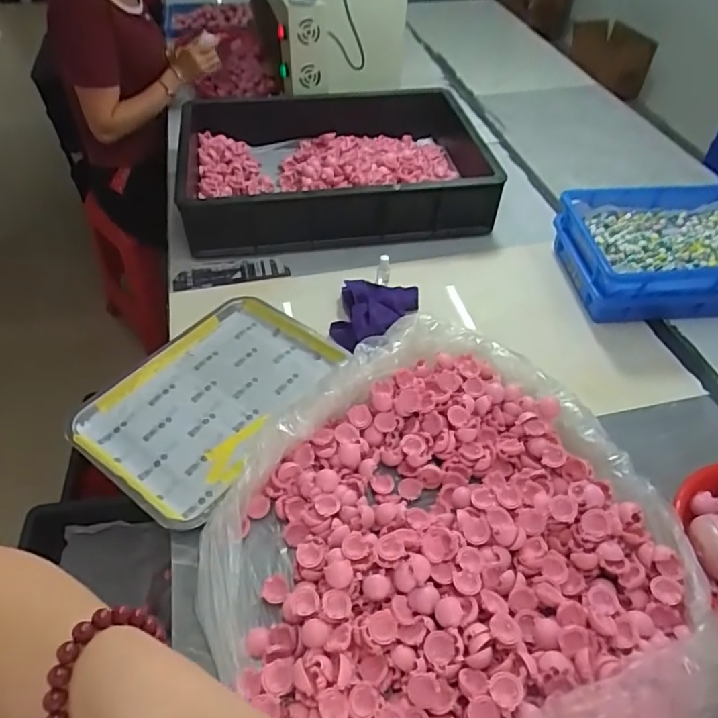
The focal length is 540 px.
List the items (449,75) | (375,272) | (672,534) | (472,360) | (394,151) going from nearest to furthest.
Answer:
1. (672,534)
2. (472,360)
3. (375,272)
4. (394,151)
5. (449,75)

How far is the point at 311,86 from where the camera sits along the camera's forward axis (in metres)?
1.233

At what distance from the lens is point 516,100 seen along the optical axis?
4.259 feet

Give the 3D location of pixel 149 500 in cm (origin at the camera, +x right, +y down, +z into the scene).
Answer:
(-25.6, 17.3, 65.6)

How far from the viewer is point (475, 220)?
1034mm

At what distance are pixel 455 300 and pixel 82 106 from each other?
3.096ft

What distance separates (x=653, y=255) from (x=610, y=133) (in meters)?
0.581

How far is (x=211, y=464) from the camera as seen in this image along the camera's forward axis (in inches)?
27.56

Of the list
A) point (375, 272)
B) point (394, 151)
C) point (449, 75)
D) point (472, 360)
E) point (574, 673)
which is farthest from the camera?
point (449, 75)

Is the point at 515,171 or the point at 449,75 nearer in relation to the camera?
the point at 515,171

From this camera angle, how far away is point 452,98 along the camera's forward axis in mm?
1244

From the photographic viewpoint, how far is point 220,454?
706mm

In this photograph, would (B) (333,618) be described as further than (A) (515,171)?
No

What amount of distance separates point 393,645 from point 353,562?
0.090m

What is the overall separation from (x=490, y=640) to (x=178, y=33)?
1650 mm

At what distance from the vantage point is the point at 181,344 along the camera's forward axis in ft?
2.744

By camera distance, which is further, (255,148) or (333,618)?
(255,148)

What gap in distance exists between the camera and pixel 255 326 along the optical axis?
861mm

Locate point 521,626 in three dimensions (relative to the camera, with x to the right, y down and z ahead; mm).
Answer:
(168, 277, 555)

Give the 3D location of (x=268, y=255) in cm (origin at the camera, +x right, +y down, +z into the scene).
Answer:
(-16.6, -18.9, 97.8)

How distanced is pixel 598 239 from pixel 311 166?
1.889 ft

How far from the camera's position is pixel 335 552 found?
0.587m

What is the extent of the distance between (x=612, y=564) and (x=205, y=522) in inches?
18.08
